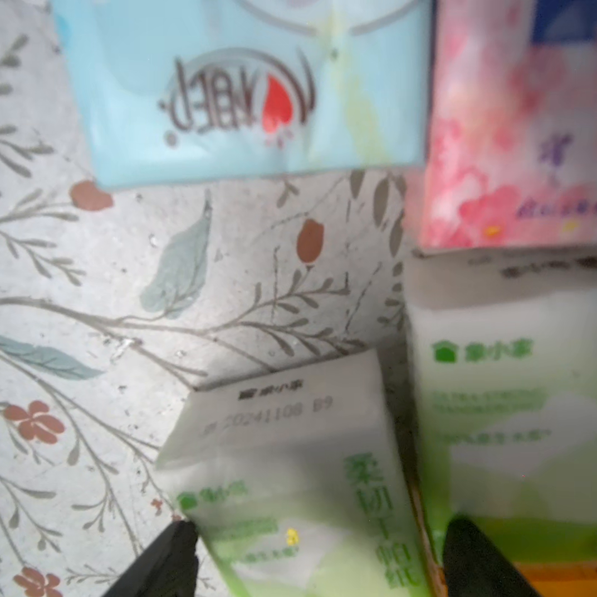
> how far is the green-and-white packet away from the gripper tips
14 millimetres
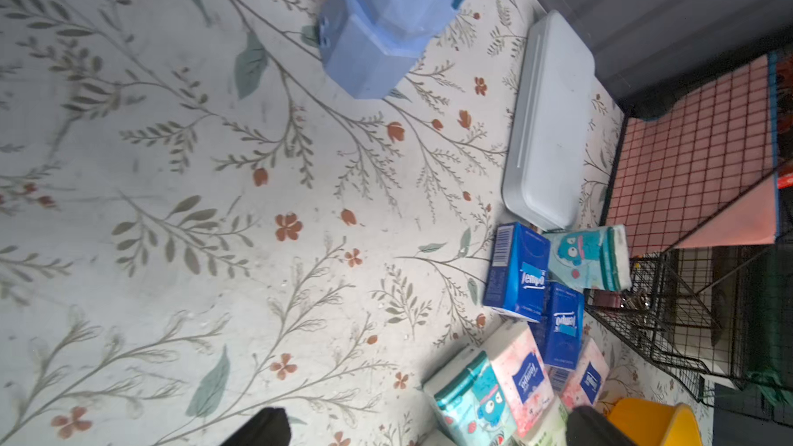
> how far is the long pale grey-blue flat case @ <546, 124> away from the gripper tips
277 millimetres
